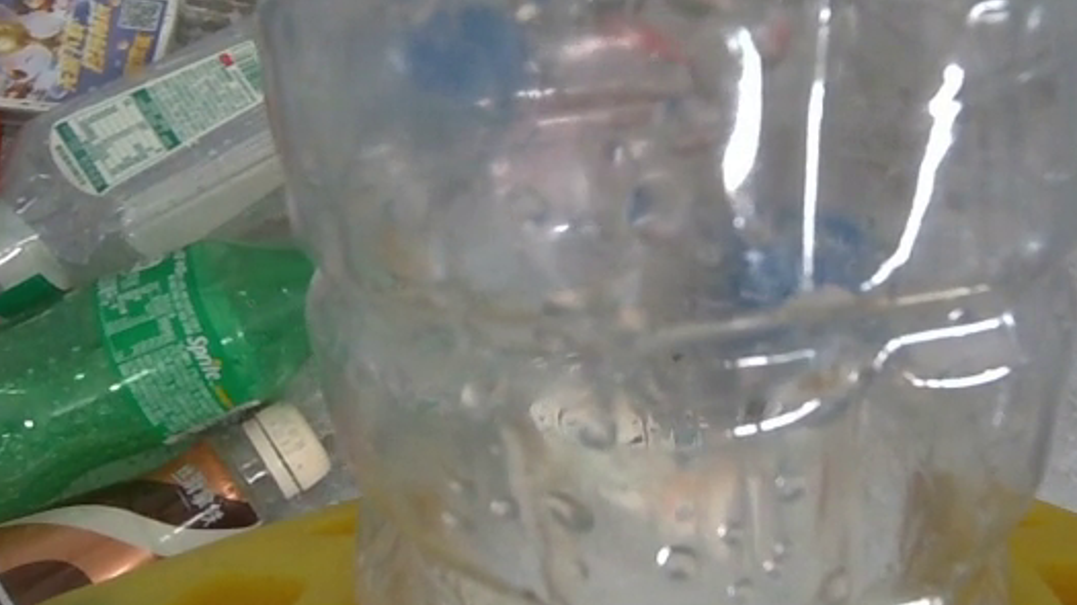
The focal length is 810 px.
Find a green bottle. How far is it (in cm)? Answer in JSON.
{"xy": [152, 353], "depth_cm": 25.2}
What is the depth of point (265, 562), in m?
0.07
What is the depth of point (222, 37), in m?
0.30
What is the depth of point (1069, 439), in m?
0.38
